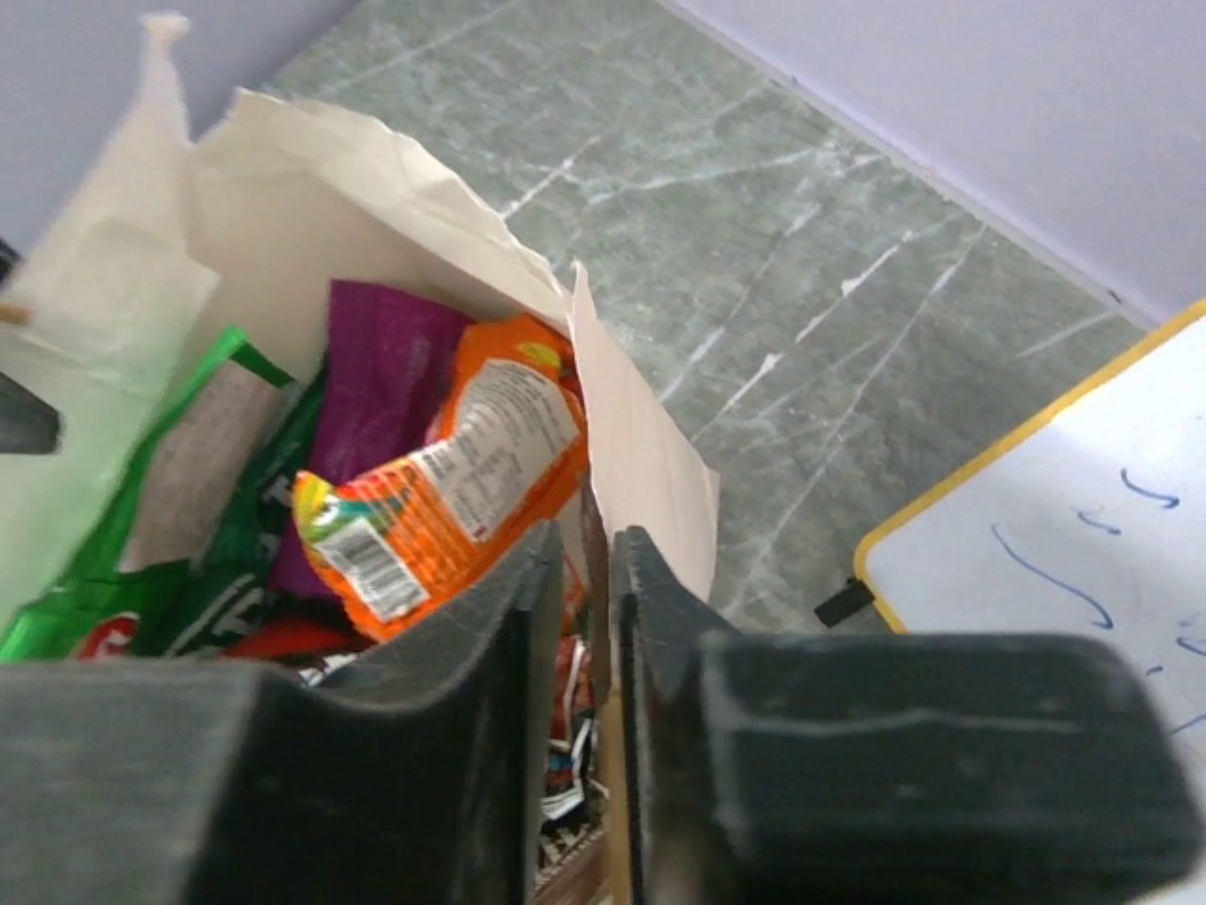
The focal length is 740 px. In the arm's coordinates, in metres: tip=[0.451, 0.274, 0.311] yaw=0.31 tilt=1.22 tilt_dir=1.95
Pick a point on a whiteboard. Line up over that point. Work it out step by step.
Whiteboard: pixel (1069, 528)
Spot straight below the gripper: (713, 643)
Error right in the picture ≈ 0.169 m
Error up in the picture ≈ 0.042 m
Picture right, in the arm's axes = (cos(yaw), sin(yaw)) = (cos(0.31), sin(0.31)) = (0.952, 0.305)
Picture up, in the arm's axes = (-sin(yaw), cos(yaw)) = (-0.305, 0.952)
Move = error right × picture right + error up × picture up = 0.169 × (0.952, 0.305) + 0.042 × (-0.305, 0.952) = (0.148, 0.092) m
Target = tip + move = (0.451, 0.274) + (0.148, 0.092) = (0.599, 0.366) m
Distance to move = √(0.148² + 0.092²) = 0.174 m
Lined up before moving (within 0.02 m)? 0.174 ≥ 0.02, so no
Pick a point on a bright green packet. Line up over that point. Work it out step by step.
Bright green packet: pixel (123, 579)
Spot straight below the gripper: (713, 643)
Error right in the picture ≈ -0.187 m
Error up in the picture ≈ 0.006 m
Picture right, in the arm's axes = (cos(yaw), sin(yaw)) = (cos(0.31), sin(0.31)) = (0.952, 0.305)
Picture up, in the arm's axes = (-sin(yaw), cos(yaw)) = (-0.305, 0.952)
Move = error right × picture right + error up × picture up = -0.187 × (0.952, 0.305) + 0.006 × (-0.305, 0.952) = (-0.180, -0.051) m
Target = tip + move = (0.451, 0.274) + (-0.180, -0.051) = (0.271, 0.223) m
Distance to move = √((-0.180)² + (-0.051)²) = 0.187 m
Lined up before moving (within 0.02 m)? 0.187 ≥ 0.02, so no
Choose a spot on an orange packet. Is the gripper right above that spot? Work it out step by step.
Orange packet: pixel (400, 538)
Spot straight below the gripper: (713, 643)
Error right in the picture ≈ -0.080 m
Error up in the picture ≈ 0.016 m
Picture right, in the arm's axes = (cos(yaw), sin(yaw)) = (cos(0.31), sin(0.31)) = (0.952, 0.305)
Picture up, in the arm's axes = (-sin(yaw), cos(yaw)) = (-0.305, 0.952)
Move = error right × picture right + error up × picture up = -0.080 × (0.952, 0.305) + 0.016 × (-0.305, 0.952) = (-0.081, -0.009) m
Target = tip + move = (0.451, 0.274) + (-0.081, -0.009) = (0.370, 0.265) m
Distance to move = √((-0.081)² + (-0.009)²) = 0.081 m
Lined up (within 0.02 m)? 0.081 ≥ 0.02, so no
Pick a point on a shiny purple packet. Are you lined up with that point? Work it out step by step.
Shiny purple packet: pixel (391, 344)
Spot straight below the gripper: (713, 643)
Error right in the picture ≈ -0.110 m
Error up in the picture ≈ 0.102 m
Picture right, in the arm's axes = (cos(yaw), sin(yaw)) = (cos(0.31), sin(0.31)) = (0.952, 0.305)
Picture up, in the arm's axes = (-sin(yaw), cos(yaw)) = (-0.305, 0.952)
Move = error right × picture right + error up × picture up = -0.110 × (0.952, 0.305) + 0.102 × (-0.305, 0.952) = (-0.136, 0.064) m
Target = tip + move = (0.451, 0.274) + (-0.136, 0.064) = (0.315, 0.338) m
Distance to move = √((-0.136)² + 0.064²) = 0.150 m
Lined up (within 0.02 m)? 0.150 ≥ 0.02, so no
